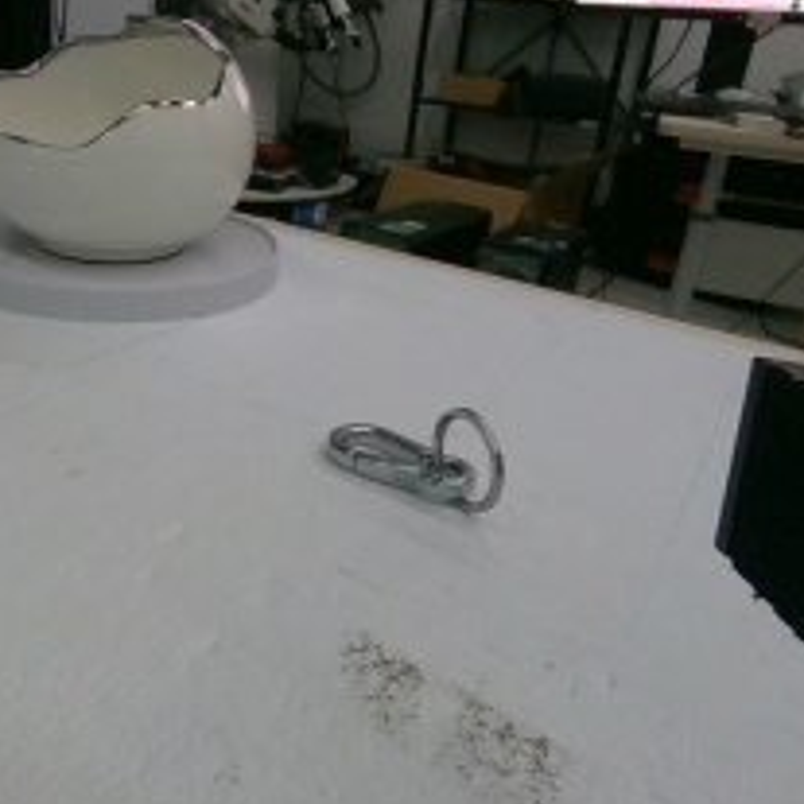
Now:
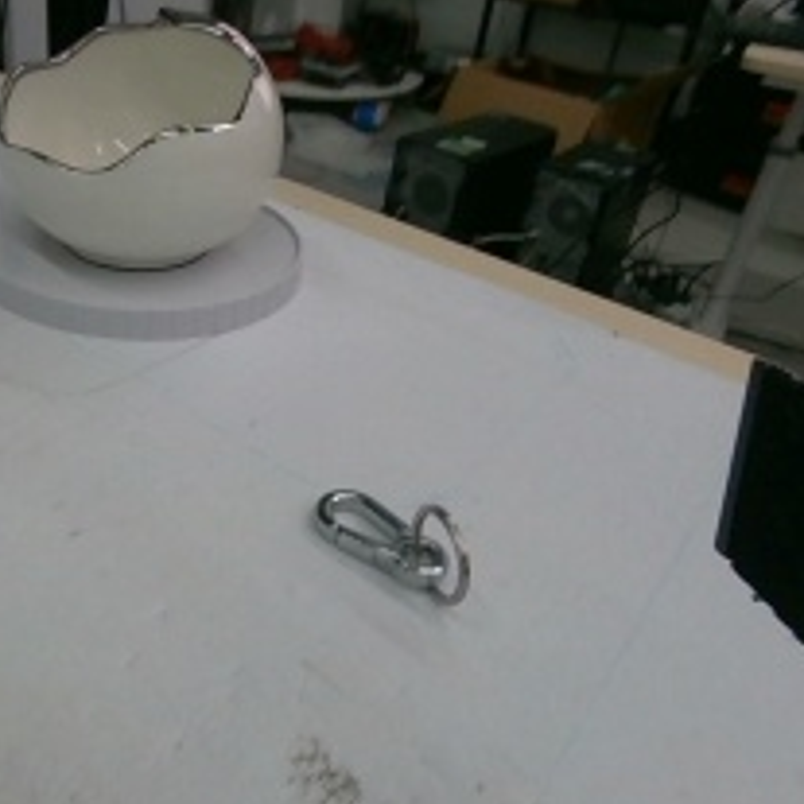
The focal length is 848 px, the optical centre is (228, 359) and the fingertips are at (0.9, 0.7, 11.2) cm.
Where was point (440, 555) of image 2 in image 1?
[465, 469]
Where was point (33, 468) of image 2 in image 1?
[24, 423]
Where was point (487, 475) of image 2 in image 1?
[497, 412]
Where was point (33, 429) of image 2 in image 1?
[21, 392]
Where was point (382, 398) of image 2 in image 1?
[378, 358]
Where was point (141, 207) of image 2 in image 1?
[120, 191]
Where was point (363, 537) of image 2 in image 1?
[382, 459]
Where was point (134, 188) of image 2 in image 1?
[111, 168]
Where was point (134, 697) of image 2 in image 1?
[159, 606]
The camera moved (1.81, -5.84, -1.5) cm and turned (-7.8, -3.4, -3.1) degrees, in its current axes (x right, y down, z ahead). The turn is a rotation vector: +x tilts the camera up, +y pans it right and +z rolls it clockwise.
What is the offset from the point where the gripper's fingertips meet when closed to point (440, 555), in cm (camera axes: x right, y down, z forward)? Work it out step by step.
Same point in image 1: (465, 469)
Lens distortion: small
With the camera's turn undone = (465, 469) rotated by (7.8, 3.4, 3.1) degrees = (514, 368)
Disparity in y = 368 - 555 = -187 px
Pixels from centre = 368 - 359 = 9 px
Depth = (focal length × move down - pixels from centre × move ahead) / disparity = (848 × (-5.84) - 9 × (-1.5)) / (-187) = (-4952.32 - (-13.5)) / (-187) = -4938.82 / (-187) = 26.4 cm
Right of the camera = (x - centre x) × depth / focal length = (440 - 228) × 26.4 / 848 = 6.6 cm
Down from the camera = (y - centre y) × depth / focal length = (555 - 359) × 26.4 / 848 = 6.1 cm
Offset = (right, down, depth) - fingertips = (6.6, 6.1, 26.4) - (0.9, 0.7, 11.2) = (5.7, 5.4, 15.2) cm
Between the fingers? no
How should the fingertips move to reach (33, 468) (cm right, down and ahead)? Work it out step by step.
Same point in image 1: (24, 423)
Lens distortion: small
With the camera's turn undone = (24, 423) rotated by (7.8, 3.4, 3.1) degrees = (77, 298)
Disparity in y = 298 - 468 = -170 px
Pixels from centre = 298 - 359 = -61 px
Depth = (focal length × move down - pixels from centre × move ahead) / disparity = (848 × (-5.84) - (-61) × (-1.5)) / (-170) = (-4952.32 - 91.5) / (-170) = -5043.82 / (-170) = 29.7 cm
Right of the camera = (x - centre x) × depth / focal length = (33 - 228) × 29.7 / 848 = -6.8 cm
Down from the camera = (y - centre y) × depth / focal length = (468 - 359) × 29.7 / 848 = 3.8 cm
Offset = (right, down, depth) - fingertips = (-6.8, 3.8, 29.7) - (0.9, 0.7, 11.2) = (-7.7, 3.1, 18.5) cm
Between the fingers? no
